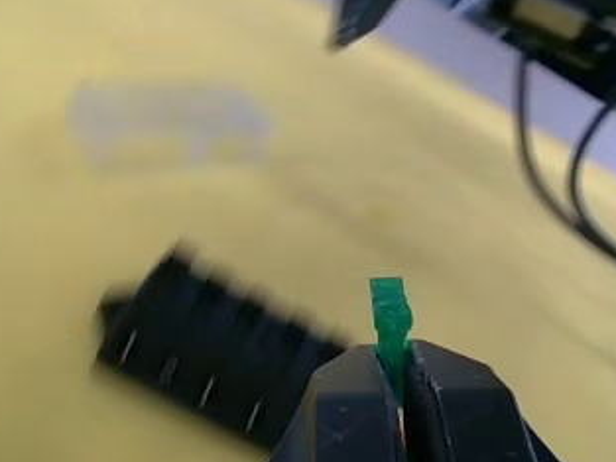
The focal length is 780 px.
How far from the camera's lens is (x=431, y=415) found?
7.3 centimetres

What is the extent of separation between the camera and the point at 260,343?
256 mm

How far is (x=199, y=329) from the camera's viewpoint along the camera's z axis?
9.93 inches

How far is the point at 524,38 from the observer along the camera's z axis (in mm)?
227

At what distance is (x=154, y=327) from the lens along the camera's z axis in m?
0.249

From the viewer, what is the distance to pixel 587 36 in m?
0.217

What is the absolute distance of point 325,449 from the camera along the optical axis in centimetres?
6.6

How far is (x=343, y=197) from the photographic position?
1.290ft
